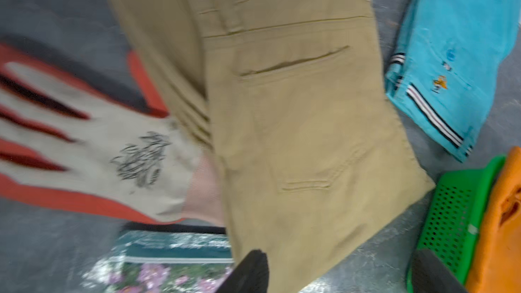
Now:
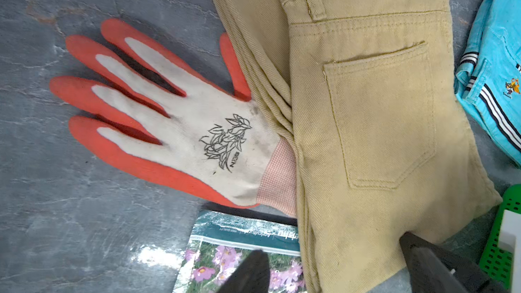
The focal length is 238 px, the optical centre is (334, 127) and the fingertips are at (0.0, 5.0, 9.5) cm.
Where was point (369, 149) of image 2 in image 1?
[298, 153]
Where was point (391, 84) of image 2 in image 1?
[316, 89]
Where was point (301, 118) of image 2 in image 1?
[221, 131]
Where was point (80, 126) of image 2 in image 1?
out of view
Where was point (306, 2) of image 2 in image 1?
[220, 15]
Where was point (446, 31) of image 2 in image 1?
[370, 35]
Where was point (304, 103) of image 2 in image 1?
[222, 116]
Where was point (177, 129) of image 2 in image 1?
[82, 153]
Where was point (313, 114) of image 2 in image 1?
[233, 126]
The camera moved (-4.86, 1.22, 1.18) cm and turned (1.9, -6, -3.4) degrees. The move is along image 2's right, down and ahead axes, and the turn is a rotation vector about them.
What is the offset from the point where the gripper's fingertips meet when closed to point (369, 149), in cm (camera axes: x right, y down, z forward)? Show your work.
In image 1: (298, 153)
Lens distortion: small
Corrected for the turn = (298, 153) rotated by (-1.9, 6, 3.4) degrees = (321, 159)
Parallax in x = 321 - 369 = -48 px
Pixels from centre = 321 - 334 = -13 px
Depth = (focal length · move right - pixels from centre · move ahead) / parallax = (238 · (-4.86) - (-13) · 1.18) / (-48) = (-1156.68 - (-15.34)) / (-48) = -1141.34 / (-48) = 23.8 cm
Right of the camera = (x - centre x) · depth / focal length = (369 - 334) · 23.8 / 238 = 3.5 cm
Down from the camera = (y - centre y) · depth / focal length = (149 - 127) · 23.8 / 238 = 2.2 cm
Offset = (right, down, depth) - fingertips = (3.5, 2.2, 23.8) - (0.0, 5.0, 9.5) = (3.5, -2.8, 14.3) cm
Between the fingers? no
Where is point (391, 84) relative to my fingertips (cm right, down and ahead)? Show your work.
In image 1: (316, 89)
Lens distortion: small
Corrected for the turn = (316, 89) rotated by (-1.9, 6, 3.4) degrees = (343, 97)
Parallax in x = 343 - 391 = -48 px
Pixels from centre = 343 - 334 = 9 px
Depth = (focal length · move right - pixels from centre · move ahead) / parallax = (238 · (-4.86) - 9 · 1.18) / (-48) = (-1156.68 - 10.62) / (-48) = -1167.3 / (-48) = 24.3 cm
Right of the camera ≈ 5.8 cm
Down from the camera ≈ -4.1 cm
Offset = (right, down, depth) - fingertips = (5.8, -4.1, 24.3) - (0.0, 5.0, 9.5) = (5.8, -9.1, 14.8) cm
Between the fingers? no
